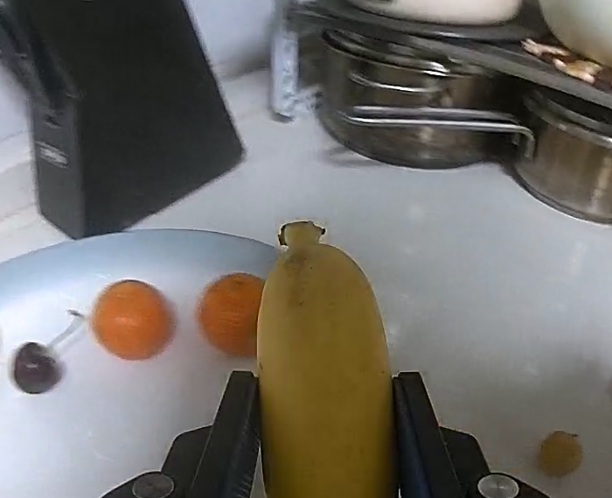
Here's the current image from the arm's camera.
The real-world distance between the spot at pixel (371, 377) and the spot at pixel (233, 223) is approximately 31.6 cm.
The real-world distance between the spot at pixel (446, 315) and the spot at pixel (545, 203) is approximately 18.6 cm.
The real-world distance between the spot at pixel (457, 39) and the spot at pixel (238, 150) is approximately 21.2 cm.
